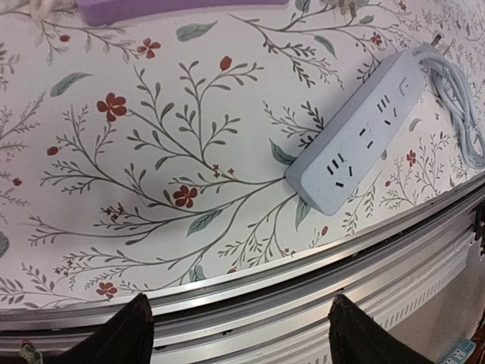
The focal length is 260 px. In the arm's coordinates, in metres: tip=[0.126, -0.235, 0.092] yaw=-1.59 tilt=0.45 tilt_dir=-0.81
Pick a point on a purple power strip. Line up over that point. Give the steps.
Purple power strip: pixel (96, 11)
Going straight down, the gripper lands at: (199, 238)
Offset right in the picture ≈ -0.069 m
Offset up in the picture ≈ 0.151 m
Picture right, in the arm's axes = (cos(yaw), sin(yaw)) = (cos(-1.59), sin(-1.59)) = (-0.019, -1.000)
Picture up, in the arm's axes = (-sin(yaw), cos(yaw)) = (1.000, -0.019)
Move = offset right × picture right + offset up × picture up = -0.069 × (-0.019, -1.000) + 0.151 × (1.000, -0.019) = (0.152, 0.066) m
New position = tip + move = (0.126, -0.235) + (0.152, 0.066) = (0.278, -0.169) m
Distance to move = √(0.152² + 0.066²) = 0.166 m
Lined up before the move (within 0.02 m)? 0.166 ≥ 0.02, so no
